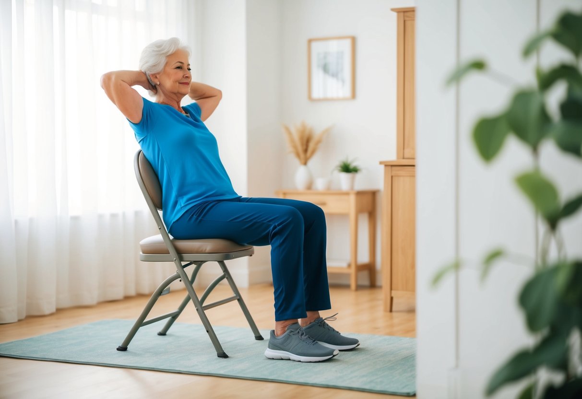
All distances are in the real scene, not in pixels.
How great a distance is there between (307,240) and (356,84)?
2.33 m

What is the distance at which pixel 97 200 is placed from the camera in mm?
4043

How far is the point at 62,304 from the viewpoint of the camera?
3.87 m

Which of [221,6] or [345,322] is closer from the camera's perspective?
[345,322]

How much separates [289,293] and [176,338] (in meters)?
0.73

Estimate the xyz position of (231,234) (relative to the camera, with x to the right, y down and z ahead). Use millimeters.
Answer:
(-229, 135, 2678)

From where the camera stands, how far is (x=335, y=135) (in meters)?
4.93

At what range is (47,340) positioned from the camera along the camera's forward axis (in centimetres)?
302

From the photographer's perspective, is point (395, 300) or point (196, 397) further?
point (395, 300)

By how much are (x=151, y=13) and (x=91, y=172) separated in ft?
3.77

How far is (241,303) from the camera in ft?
9.71

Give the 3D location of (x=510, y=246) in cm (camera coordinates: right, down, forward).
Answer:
(56, 12, 176)

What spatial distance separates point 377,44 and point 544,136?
3840 mm

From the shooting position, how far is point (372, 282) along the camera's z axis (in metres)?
4.73

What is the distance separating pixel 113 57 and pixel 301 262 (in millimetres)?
2221

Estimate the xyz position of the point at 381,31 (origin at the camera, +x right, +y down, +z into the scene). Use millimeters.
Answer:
(626, -1162, 4758)

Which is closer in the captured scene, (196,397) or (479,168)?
(479,168)

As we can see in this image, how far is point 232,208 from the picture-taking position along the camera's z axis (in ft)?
8.76

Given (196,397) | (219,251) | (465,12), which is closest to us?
(465,12)

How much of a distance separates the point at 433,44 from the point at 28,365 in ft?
6.22

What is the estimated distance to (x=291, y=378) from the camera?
2.33 m

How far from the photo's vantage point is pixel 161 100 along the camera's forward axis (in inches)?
116

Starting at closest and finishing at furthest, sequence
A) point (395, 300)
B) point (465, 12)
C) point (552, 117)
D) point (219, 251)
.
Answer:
1. point (552, 117)
2. point (465, 12)
3. point (219, 251)
4. point (395, 300)
